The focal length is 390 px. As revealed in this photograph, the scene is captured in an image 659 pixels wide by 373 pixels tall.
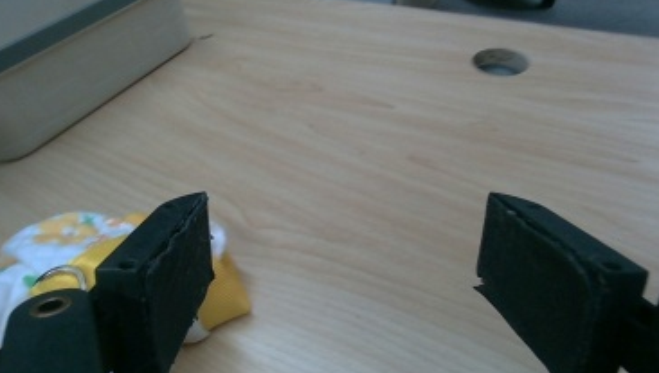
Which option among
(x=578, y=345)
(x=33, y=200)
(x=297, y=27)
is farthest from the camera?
(x=297, y=27)

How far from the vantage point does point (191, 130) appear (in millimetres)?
343

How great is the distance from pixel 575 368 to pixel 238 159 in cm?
27.5

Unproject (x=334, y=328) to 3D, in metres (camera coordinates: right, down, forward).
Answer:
(0.002, 0.077, 0.212)

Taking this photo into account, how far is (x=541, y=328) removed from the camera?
0.08 meters

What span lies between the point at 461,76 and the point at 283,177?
7.62 inches

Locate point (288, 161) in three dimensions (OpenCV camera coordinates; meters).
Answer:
(-0.032, -0.020, 0.306)

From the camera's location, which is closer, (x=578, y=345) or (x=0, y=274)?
(x=578, y=345)

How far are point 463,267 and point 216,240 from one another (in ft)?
0.47

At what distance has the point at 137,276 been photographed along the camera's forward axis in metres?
0.06

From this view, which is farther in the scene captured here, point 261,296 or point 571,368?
point 261,296

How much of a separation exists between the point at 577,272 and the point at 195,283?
0.239 feet

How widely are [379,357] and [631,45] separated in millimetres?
374

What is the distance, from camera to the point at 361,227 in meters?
0.26

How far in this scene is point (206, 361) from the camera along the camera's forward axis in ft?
0.67

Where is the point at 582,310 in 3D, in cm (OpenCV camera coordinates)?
(4.2, 2.1, 6.6)

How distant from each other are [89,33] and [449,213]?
13.49 inches

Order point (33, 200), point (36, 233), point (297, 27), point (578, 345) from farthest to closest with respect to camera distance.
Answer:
point (297, 27)
point (33, 200)
point (36, 233)
point (578, 345)

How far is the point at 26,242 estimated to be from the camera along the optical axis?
0.19 meters

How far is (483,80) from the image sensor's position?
1.166 ft

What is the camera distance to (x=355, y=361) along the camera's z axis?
0.20 meters

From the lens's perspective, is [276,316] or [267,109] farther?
[267,109]

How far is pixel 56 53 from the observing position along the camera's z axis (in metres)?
0.32
